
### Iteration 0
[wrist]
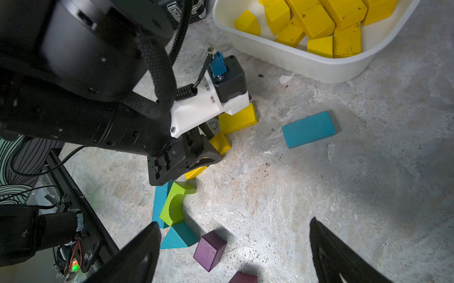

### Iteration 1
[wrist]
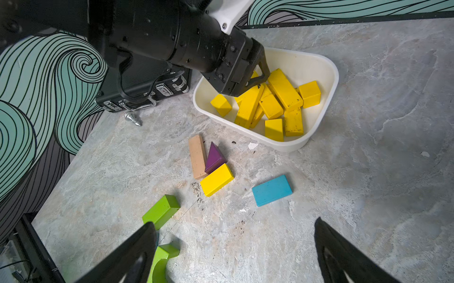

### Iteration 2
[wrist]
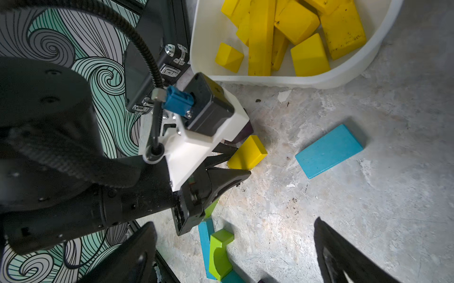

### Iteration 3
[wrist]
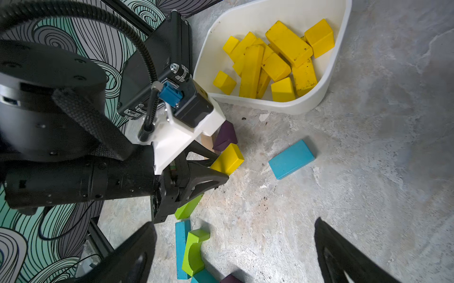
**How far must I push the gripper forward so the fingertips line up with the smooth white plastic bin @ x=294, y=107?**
134 mm

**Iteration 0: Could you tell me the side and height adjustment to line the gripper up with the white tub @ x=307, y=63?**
89 mm to the right, 79 mm up

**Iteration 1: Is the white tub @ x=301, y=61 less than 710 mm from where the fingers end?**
Yep

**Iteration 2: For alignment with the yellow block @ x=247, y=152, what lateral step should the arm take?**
21 mm to the right

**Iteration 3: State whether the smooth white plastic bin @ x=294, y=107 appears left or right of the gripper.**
Right

